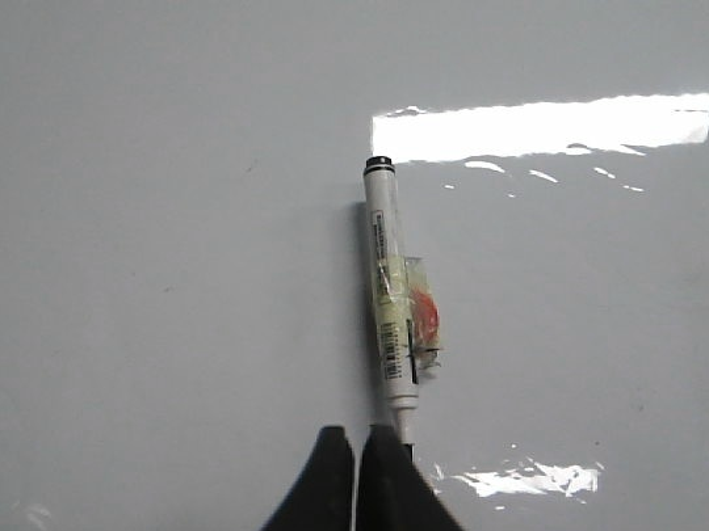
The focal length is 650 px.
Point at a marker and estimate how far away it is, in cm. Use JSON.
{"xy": [389, 278], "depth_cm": 27.7}
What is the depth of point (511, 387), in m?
0.29
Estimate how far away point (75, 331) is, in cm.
29.1
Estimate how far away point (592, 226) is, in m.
0.32
